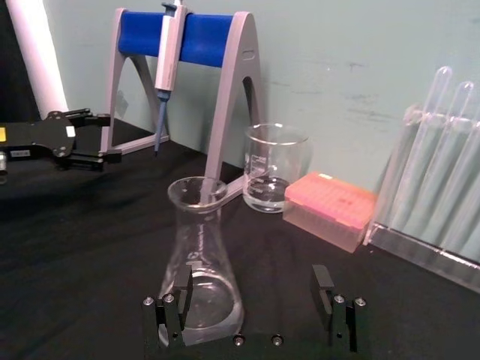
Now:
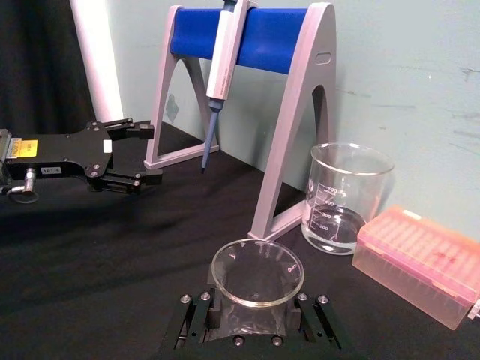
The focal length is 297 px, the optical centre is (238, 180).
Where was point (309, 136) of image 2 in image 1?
[244, 121]
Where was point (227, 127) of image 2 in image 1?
[175, 119]
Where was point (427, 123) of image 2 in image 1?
[330, 104]
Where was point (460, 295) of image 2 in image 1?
[354, 225]
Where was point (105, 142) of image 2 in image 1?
[68, 128]
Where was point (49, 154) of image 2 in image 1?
[18, 139]
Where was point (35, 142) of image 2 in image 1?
[3, 129]
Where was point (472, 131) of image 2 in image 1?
[359, 109]
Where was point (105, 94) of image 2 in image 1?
[48, 92]
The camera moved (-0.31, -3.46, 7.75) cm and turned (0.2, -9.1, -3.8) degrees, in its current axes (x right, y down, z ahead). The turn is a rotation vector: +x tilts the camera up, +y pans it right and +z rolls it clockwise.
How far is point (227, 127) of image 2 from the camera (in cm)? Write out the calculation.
Same point in image 1: (175, 119)
Lens distortion: small
With the camera's turn undone = (175, 119) rotated by (-0.2, 9.1, 3.8) degrees = (227, 119)
Disparity in y = 119 − 127 = -8 px, too small to triangulate
Depth ≈ 61.2 cm
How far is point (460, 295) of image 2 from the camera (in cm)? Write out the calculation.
Same point in image 1: (354, 225)
Lens distortion: small
With the camera's turn undone = (354, 225) rotated by (-0.2, 9.1, 3.8) degrees = (409, 240)
Disparity in y = 240 − 295 = -55 px
Pixels from centre = 240 − 180 = 60 px
Depth = (focal length × move down − pixels from centre × move ahead) / disparity = (297 × (-3.46) − 60 × 7.75) / (-55) = (-1027.62 − 465) / (-55) = -1492.62 / (-55) = 27.1 cm
